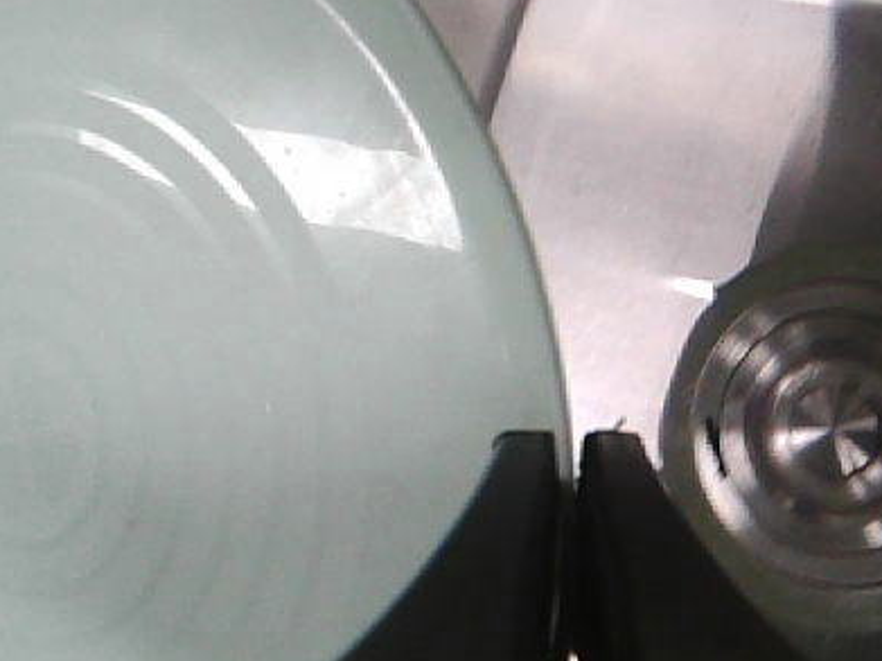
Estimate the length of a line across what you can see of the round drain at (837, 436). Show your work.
True span ≈ 12.8 cm
Opposite edges: (822, 626), (853, 253)
Span in pixels = √((853 − 822)² + (626 − 253)²) = 374 px
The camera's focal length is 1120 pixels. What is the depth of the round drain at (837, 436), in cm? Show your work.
Distance from the camera = focal length × true span / span in pixels = 1120 × 12.8 / 374 = 38.3 cm
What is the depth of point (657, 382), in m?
0.422
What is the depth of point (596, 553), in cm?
9.3
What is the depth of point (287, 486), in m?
0.146
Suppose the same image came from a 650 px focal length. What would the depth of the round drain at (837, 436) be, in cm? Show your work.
Distance from the camera = focal length × true span / span in pixels = 650 × 12.8 / 374 = 22.2 cm
